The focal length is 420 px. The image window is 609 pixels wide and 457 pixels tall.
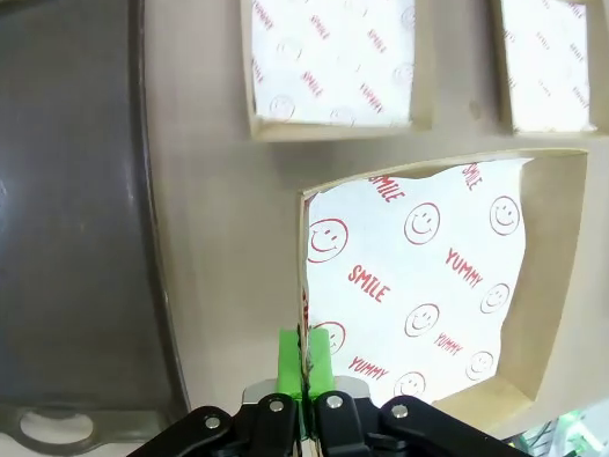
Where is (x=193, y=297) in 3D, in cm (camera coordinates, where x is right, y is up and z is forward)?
(-8.7, -5.5, 32.1)

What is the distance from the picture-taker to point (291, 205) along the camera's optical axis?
1.044 ft

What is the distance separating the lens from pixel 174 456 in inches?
3.29

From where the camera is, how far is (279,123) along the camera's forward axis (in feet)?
0.991

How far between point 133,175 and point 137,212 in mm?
27

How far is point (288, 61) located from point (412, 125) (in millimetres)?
104

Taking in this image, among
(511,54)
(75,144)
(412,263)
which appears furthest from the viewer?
(511,54)

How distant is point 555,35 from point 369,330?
340 mm

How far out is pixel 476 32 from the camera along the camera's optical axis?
0.313 meters

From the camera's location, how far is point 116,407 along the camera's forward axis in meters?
0.326

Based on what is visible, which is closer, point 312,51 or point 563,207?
point 563,207

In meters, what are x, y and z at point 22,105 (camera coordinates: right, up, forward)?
(-0.218, 0.094, 0.263)

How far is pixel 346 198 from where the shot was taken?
135mm

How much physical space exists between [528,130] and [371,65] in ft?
0.511

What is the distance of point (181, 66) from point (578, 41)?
358 millimetres

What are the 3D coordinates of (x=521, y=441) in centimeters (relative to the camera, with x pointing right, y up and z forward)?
(35.5, -35.2, 56.5)

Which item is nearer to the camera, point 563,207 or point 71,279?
point 563,207

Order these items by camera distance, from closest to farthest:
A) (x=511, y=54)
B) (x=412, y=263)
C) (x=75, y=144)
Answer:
(x=412, y=263)
(x=75, y=144)
(x=511, y=54)

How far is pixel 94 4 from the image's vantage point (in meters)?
0.258

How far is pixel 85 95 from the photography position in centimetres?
27.0

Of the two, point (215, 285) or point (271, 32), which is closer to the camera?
point (271, 32)

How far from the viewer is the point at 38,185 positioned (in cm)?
27.8

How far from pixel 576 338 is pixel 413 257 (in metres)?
0.382
